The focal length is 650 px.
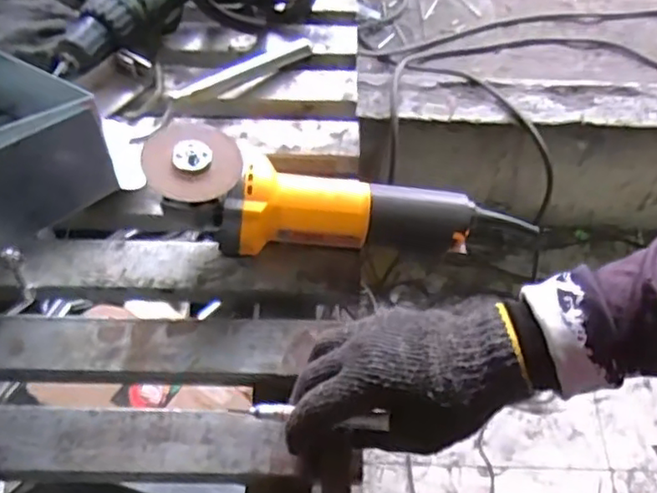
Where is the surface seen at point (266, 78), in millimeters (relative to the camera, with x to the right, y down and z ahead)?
(-66, -178, 690)

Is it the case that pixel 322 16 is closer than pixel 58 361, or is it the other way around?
pixel 58 361

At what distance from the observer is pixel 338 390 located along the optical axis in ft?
1.336

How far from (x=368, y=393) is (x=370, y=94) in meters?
1.050

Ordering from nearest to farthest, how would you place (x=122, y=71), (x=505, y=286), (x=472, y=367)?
(x=472, y=367) → (x=122, y=71) → (x=505, y=286)

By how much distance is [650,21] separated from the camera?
5.660 feet

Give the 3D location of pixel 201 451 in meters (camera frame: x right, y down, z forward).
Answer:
(-0.093, 0.150, 0.476)

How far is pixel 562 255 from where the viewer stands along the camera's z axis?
5.267 feet

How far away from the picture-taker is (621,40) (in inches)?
66.27

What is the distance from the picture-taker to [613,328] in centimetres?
38.7

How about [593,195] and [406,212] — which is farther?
[593,195]

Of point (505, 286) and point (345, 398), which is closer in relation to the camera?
point (345, 398)

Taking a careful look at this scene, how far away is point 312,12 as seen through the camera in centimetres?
76.0

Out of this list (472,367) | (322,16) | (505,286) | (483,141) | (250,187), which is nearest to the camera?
(472,367)

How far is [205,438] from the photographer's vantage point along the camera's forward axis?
1.578 ft

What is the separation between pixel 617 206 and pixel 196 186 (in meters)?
1.317

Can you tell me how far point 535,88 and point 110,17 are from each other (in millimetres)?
991

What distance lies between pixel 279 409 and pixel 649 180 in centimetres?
132.1

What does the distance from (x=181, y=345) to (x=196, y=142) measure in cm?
16.1

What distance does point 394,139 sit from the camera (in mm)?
1373

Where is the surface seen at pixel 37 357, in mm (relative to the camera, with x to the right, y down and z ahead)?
(-228, 87, 510)

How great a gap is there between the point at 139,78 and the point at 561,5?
1461mm

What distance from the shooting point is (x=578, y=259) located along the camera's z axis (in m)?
1.617
